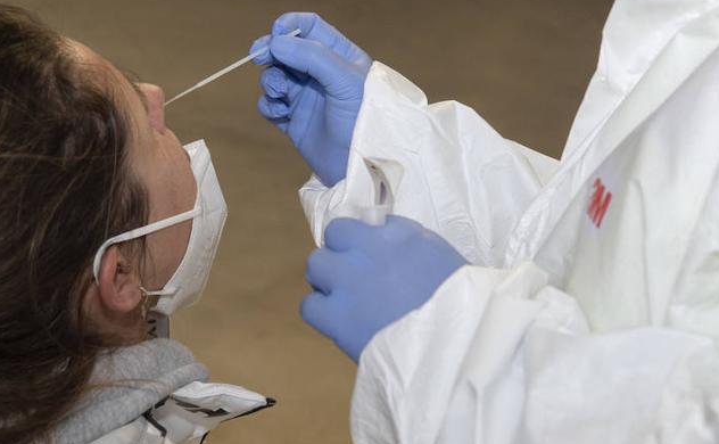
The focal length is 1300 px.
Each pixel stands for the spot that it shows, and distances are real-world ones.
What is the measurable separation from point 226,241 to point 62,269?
179cm

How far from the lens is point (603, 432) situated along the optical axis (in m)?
0.86

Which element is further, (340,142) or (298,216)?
(298,216)

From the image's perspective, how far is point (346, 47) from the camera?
1.44 metres

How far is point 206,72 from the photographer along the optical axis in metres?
3.74

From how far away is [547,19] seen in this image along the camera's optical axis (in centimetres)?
436

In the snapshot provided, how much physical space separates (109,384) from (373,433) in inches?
9.6

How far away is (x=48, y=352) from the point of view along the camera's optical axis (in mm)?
1054

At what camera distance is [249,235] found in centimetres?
286

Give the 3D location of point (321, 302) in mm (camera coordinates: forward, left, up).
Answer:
(1026, 30, -63)

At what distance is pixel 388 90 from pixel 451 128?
74mm

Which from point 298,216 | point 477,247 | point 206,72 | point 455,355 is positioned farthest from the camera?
point 206,72

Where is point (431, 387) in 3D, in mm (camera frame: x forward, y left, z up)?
(901, -48, -112)

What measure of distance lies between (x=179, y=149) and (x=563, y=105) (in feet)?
8.20

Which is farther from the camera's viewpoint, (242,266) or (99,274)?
(242,266)

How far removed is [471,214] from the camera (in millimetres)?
1284

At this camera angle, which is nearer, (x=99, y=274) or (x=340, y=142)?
(x=99, y=274)

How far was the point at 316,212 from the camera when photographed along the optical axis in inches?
51.7

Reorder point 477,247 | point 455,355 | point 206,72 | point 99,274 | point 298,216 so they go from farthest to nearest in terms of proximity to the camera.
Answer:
point 206,72, point 298,216, point 477,247, point 99,274, point 455,355

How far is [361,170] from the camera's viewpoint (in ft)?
4.10

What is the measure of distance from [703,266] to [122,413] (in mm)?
464

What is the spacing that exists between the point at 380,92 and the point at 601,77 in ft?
0.77

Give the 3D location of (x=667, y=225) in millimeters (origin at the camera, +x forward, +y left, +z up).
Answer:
(921, -212, -2)
